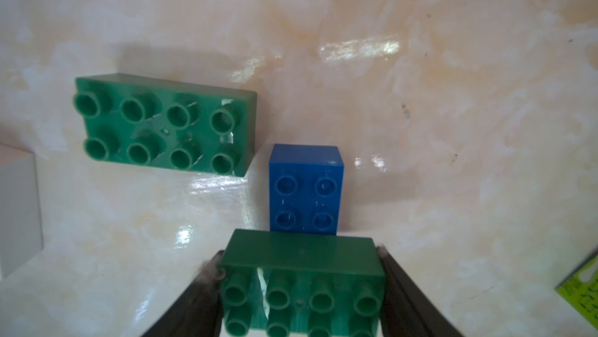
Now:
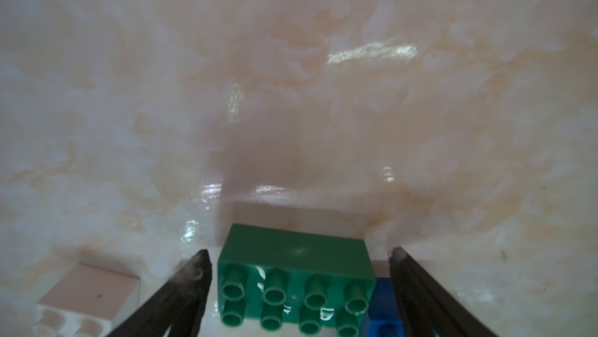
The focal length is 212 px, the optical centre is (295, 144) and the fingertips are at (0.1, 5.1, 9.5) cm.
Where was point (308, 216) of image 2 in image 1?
[195, 63]
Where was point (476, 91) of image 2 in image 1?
out of view
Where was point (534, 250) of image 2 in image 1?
[436, 101]
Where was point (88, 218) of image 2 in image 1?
out of view
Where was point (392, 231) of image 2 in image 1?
[284, 79]
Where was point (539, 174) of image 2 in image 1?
out of view
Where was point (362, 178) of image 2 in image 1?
[239, 9]
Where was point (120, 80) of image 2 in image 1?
out of view
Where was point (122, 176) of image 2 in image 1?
out of view
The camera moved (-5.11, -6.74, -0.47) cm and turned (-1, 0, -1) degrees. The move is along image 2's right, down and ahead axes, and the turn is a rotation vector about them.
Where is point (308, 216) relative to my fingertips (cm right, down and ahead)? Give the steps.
Same point in image 1: (195, 63)
Lens distortion: small
Corrected for the turn = (195, 63) rotated by (1, 0, 1) degrees = (196, 57)
Shift in y = 57 - 216 = -159 px
Pixels from centre = 57 - 144 = -87 px
Depth = (focal length * move down - pixels from centre * move ahead) / shift = (212 * (-6.74) - (-87) * (-0.47)) / (-159) = (-1428.88 - 40.89) / (-159) = -1469.77 / (-159) = 9.2 cm
Right of the camera ~ 0.6 cm
Down from the camera ~ 2.9 cm
From the fingertips = (right, down, depth) - fingertips = (0.6, 2.9, 9.2) - (0.1, 5.1, 9.5) = (0.5, -2.2, -0.3) cm
Would closing now pinch that exact spot? no
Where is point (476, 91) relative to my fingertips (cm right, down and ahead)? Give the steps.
Same point in image 1: out of view, so can't triangulate
Estimated depth ~ 7.8 cm
Right of the camera ~ 6.7 cm
Down from the camera ~ -1.8 cm
From the fingertips = (right, down, depth) - fingertips = (6.7, -1.8, 7.8) - (0.1, 5.1, 9.5) = (6.6, -6.9, -1.7) cm
Would closing now pinch that exact spot? no
